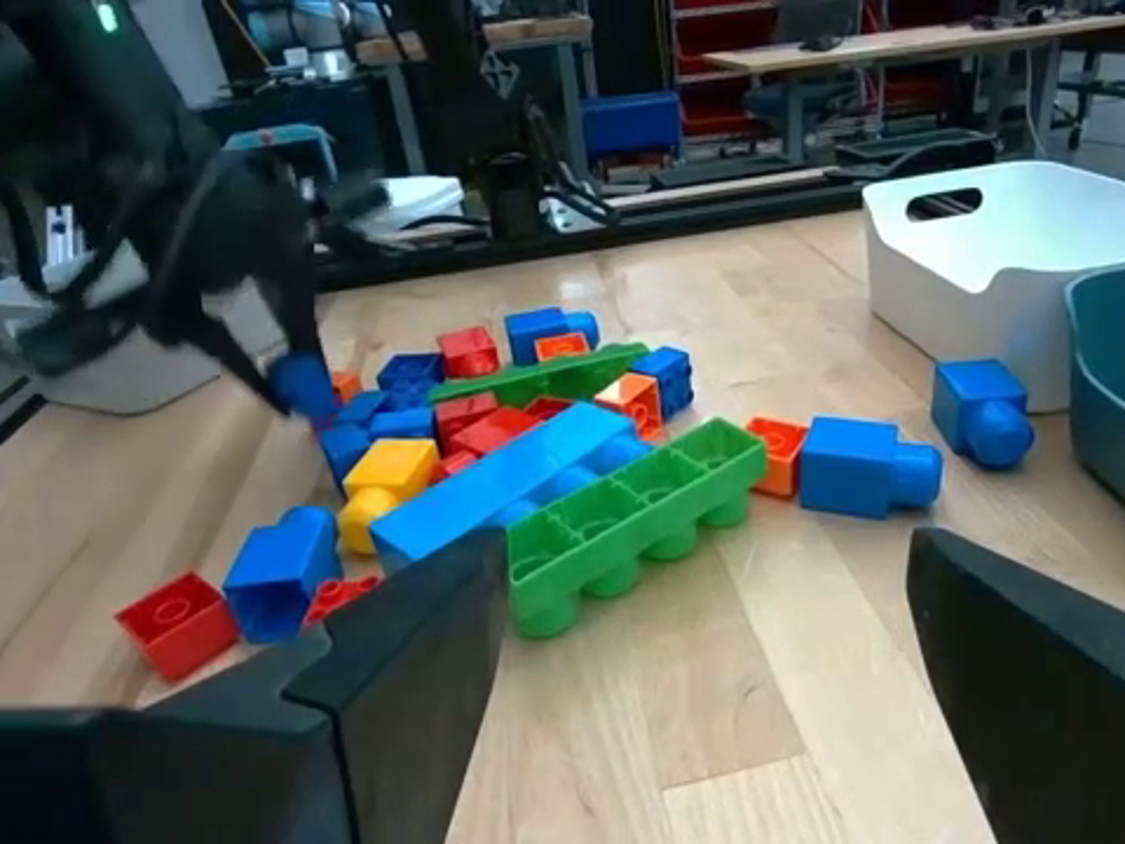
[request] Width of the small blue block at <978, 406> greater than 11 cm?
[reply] No.
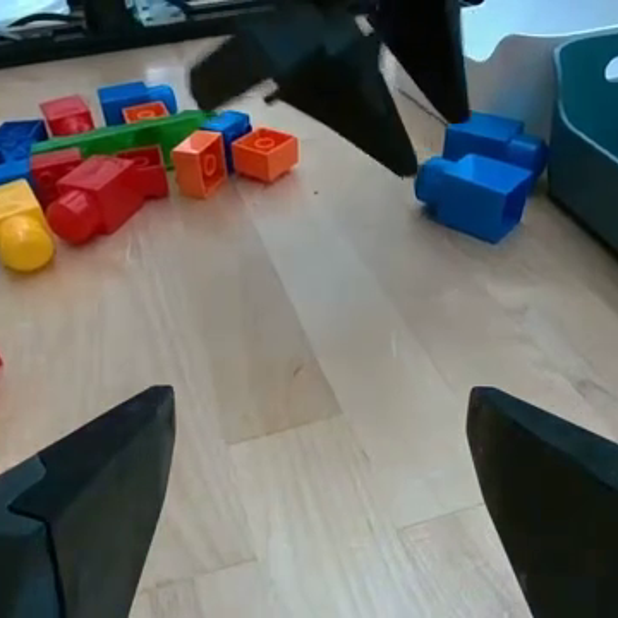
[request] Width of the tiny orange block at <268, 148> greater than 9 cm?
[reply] No.
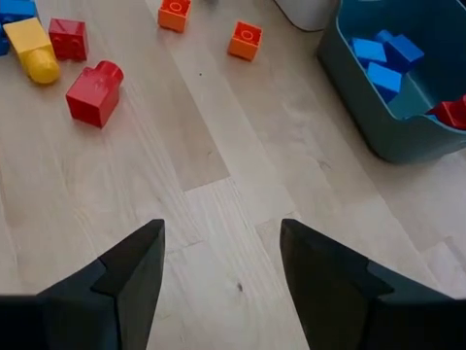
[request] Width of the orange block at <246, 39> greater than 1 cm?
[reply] Yes.
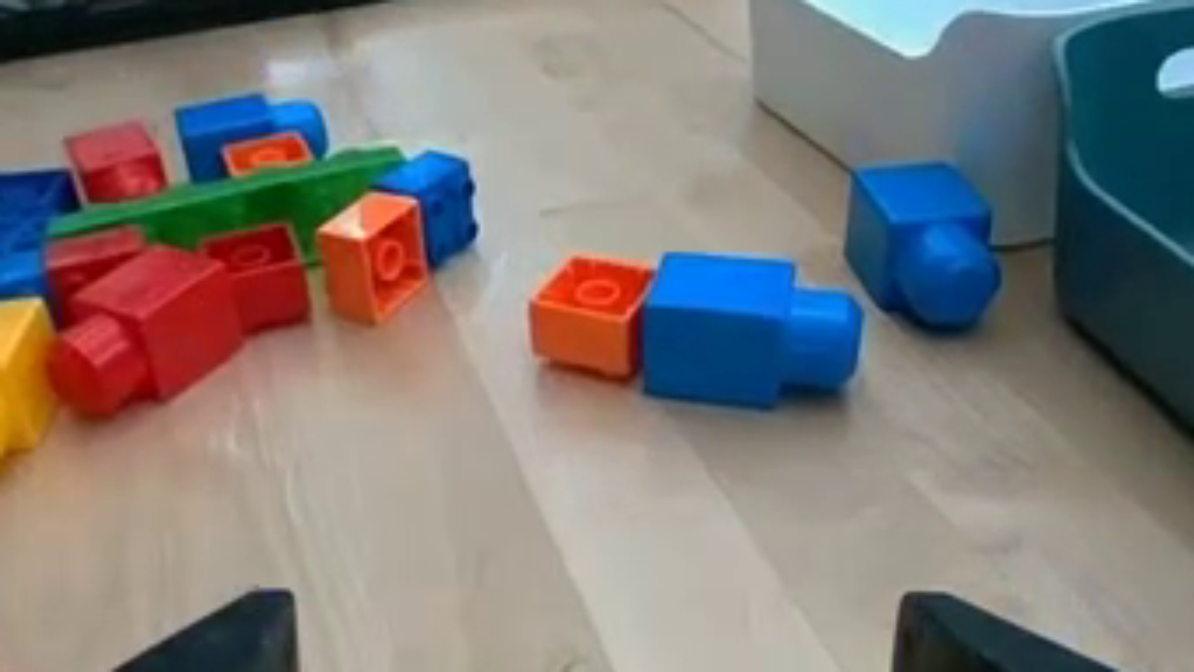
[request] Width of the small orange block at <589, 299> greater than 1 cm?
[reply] Yes.
